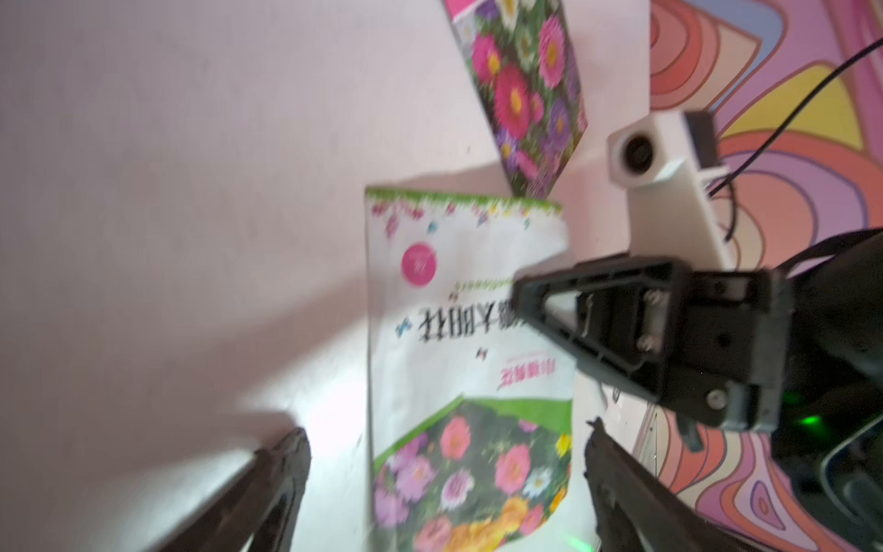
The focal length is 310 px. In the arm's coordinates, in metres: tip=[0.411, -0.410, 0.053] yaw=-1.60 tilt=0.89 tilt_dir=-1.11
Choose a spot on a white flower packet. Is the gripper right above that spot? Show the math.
White flower packet: at (444, 363)
Where the gripper would land: (382, 409)
Gap right in the picture ≈ 0.027 m
Gap up in the picture ≈ 0.011 m
Picture right, in the arm's axes = (cos(yaw), sin(yaw)) = (cos(-1.60), sin(-1.60)) = (-0.029, -1.000)
Picture up, in the arm's axes = (-sin(yaw), cos(yaw)) = (1.000, -0.029)
Move = gap right × picture right + gap up × picture up = 0.027 × (-0.029, -1.000) + 0.011 × (1.000, -0.029) = (0.010, -0.027) m
Target = tip + move = (0.411, -0.410) + (0.010, -0.027) = (0.421, -0.437) m
Length of the move = √(0.010² + (-0.027)²) = 0.029 m
Lined up (within 0.02 m)? 0.029 ≥ 0.02, so no
